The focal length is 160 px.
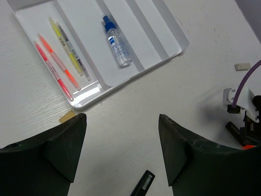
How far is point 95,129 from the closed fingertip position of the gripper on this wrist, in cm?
21.7

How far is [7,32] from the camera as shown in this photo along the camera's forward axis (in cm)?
33.8

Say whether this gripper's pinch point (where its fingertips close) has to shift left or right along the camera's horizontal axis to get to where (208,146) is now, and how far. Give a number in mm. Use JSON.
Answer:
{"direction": "right", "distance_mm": 44}

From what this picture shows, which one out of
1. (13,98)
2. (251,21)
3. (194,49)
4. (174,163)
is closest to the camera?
(174,163)

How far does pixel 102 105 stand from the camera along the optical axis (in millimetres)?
366

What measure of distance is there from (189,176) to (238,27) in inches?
26.18

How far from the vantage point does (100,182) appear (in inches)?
13.10

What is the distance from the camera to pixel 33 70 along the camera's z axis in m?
0.339

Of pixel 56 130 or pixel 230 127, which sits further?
pixel 230 127

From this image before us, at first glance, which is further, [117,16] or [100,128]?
[117,16]

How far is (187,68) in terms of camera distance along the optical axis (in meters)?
0.454

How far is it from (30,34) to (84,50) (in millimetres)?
121

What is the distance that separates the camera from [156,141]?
38.5 centimetres

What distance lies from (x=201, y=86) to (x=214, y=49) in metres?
0.142

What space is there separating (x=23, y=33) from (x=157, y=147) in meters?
0.399

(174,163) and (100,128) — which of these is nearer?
(174,163)

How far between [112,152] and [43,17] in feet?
1.124

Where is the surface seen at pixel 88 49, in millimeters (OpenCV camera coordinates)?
(-93, -119, 378)

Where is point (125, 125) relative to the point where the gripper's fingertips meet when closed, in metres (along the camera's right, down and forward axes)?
(0.002, 0.044, 0.222)

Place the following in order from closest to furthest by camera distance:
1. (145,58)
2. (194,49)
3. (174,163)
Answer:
(174,163) < (145,58) < (194,49)

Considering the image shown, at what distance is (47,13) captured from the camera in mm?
367

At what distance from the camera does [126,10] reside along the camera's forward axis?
1.414 feet

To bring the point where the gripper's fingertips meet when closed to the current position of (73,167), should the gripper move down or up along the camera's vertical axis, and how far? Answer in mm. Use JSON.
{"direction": "down", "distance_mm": 32}

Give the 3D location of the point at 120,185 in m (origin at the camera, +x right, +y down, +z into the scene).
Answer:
(-0.016, 0.185, 0.342)

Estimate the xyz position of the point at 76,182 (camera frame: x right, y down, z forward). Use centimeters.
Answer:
(-10.3, 16.7, 32.0)

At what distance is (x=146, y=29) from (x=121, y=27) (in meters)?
0.071

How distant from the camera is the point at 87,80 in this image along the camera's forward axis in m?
0.365
